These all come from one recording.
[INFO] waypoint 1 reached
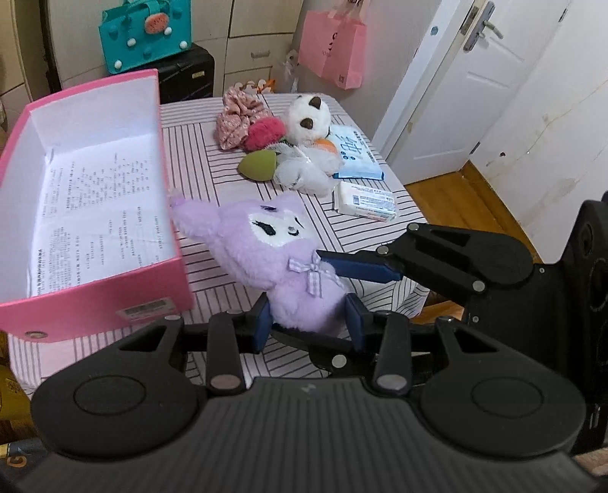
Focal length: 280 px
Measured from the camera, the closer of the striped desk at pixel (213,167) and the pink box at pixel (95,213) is the pink box.
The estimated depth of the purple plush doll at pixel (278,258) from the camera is 148 mm.
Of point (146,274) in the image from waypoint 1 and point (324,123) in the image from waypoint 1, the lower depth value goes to point (146,274) in the image from waypoint 1.
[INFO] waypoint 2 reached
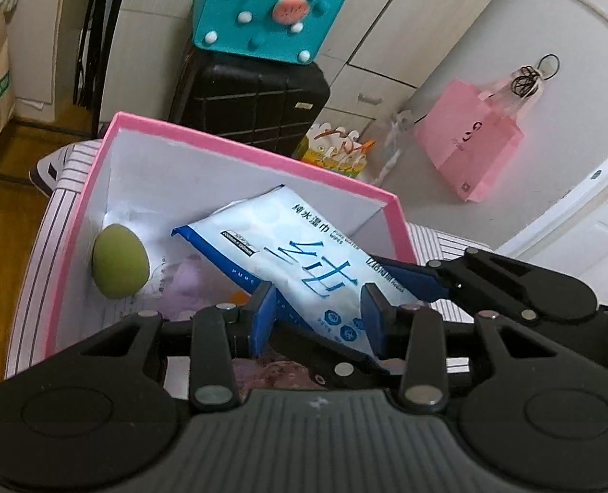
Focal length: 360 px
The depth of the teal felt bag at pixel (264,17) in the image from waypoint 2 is 605 mm.
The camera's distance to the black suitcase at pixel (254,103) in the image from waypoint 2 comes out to 743 mm.
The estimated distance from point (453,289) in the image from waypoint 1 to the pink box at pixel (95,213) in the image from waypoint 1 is 369 mm.
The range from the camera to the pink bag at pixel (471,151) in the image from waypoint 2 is 921 mm.
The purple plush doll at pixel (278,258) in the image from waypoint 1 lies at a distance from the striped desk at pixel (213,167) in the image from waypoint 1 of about 261 mm.
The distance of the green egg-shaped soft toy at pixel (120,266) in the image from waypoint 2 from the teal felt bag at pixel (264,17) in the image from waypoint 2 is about 623 mm.
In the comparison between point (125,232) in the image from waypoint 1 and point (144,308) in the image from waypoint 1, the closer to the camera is point (144,308) in the image from waypoint 1.
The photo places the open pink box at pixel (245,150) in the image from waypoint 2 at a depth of 190 mm.
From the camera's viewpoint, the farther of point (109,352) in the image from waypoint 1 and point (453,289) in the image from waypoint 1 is point (453,289) in the image from waypoint 1.
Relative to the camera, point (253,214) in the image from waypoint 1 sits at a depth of 160 mm.
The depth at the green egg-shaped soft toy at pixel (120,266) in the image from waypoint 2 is 193 mm.
